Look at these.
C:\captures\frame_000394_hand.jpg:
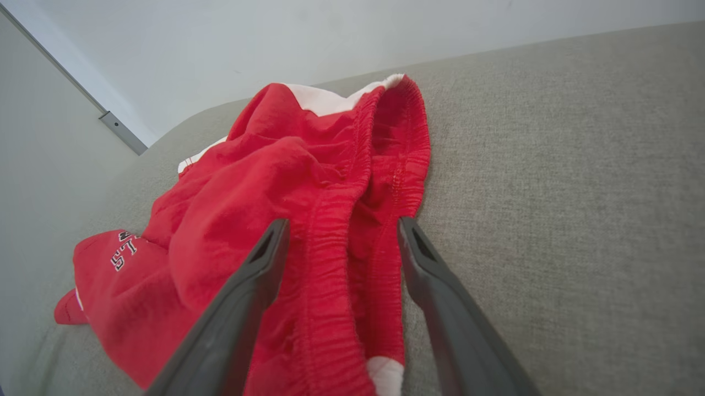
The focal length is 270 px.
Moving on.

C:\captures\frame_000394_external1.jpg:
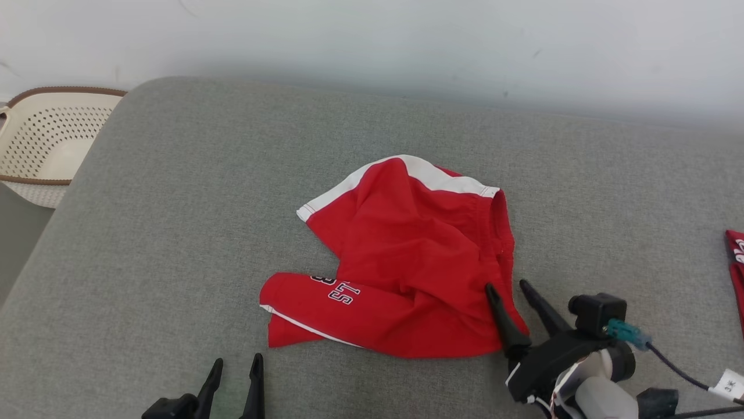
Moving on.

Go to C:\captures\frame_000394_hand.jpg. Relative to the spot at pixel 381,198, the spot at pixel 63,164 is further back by 608mm.
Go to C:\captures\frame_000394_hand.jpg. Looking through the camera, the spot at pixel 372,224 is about 144mm away.
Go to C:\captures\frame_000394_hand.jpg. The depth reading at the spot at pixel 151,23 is 603mm.
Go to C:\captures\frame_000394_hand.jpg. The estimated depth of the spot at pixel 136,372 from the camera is 132mm.
